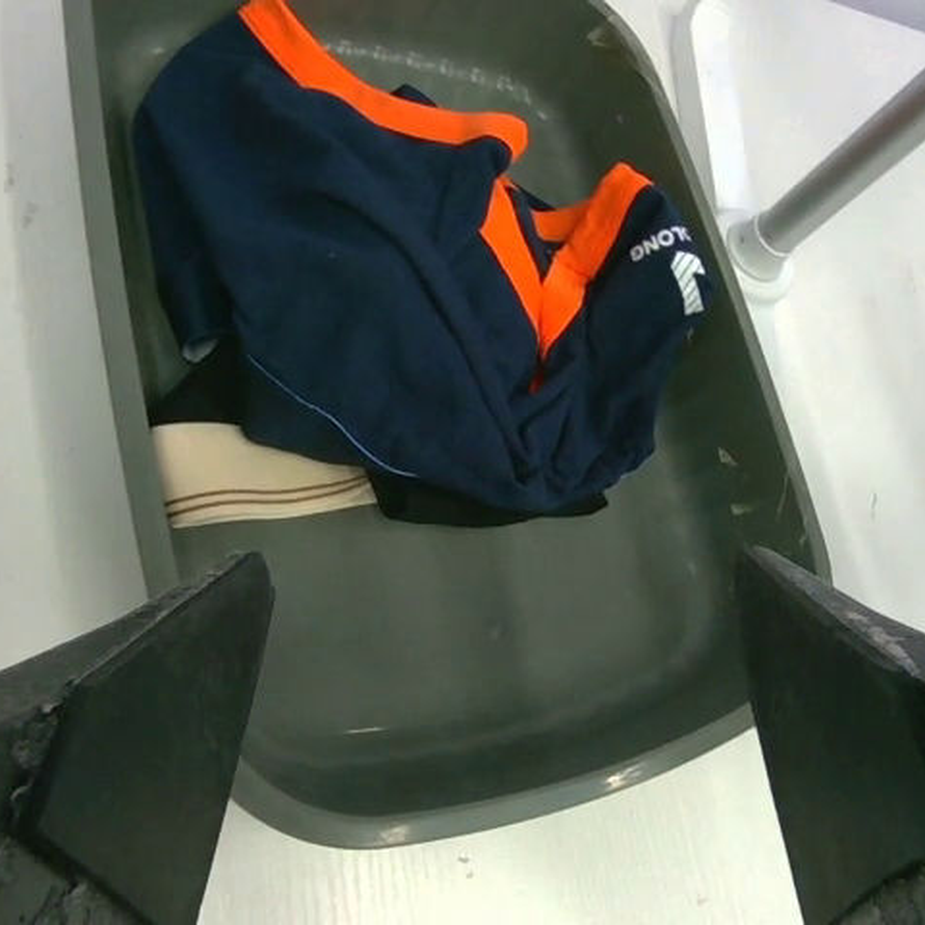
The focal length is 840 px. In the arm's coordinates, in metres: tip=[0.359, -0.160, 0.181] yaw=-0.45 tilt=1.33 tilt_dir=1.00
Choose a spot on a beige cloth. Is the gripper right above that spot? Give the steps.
Beige cloth: pixel (234, 480)
Going straight down, the gripper lands at: (301, 698)
Error right in the image: about -0.034 m
Error up in the image: about 0.067 m
Image right, in the arm's axes = (cos(yaw), sin(yaw)) = (cos(-0.45), sin(-0.45)) = (0.900, -0.435)
Image up, in the arm's axes = (-sin(yaw), cos(yaw)) = (0.435, 0.900)
Move = error right * image right + error up * image up = -0.034 * (0.900, -0.435) + 0.067 * (0.435, 0.900) = (-0.001, 0.075) m
Target = tip + move = (0.359, -0.160) + (-0.001, 0.075) = (0.358, -0.085) m
Distance to move = sqrt((-0.001)^2 + 0.075^2) = 0.075 m
Lined up (within 0.02 m)? 0.075 >= 0.02, so no
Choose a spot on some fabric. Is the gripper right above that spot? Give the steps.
Fabric: pixel (453, 322)
Going straight down, the gripper lands at: (301, 698)
Error right in the image: about 0.028 m
Error up in the image: about 0.121 m
Image right, in the arm's axes = (cos(yaw), sin(yaw)) = (cos(-0.45), sin(-0.45)) = (0.900, -0.435)
Image up, in the arm's axes = (-sin(yaw), cos(yaw)) = (0.435, 0.900)
Move = error right * image right + error up * image up = 0.028 * (0.900, -0.435) + 0.121 * (0.435, 0.900) = (0.078, 0.097) m
Target = tip + move = (0.359, -0.160) + (0.078, 0.097) = (0.437, -0.063) m
Distance to move = sqrt(0.078^2 + 0.097^2) = 0.124 m
Lined up (within 0.02 m)? 0.124 >= 0.02, so no
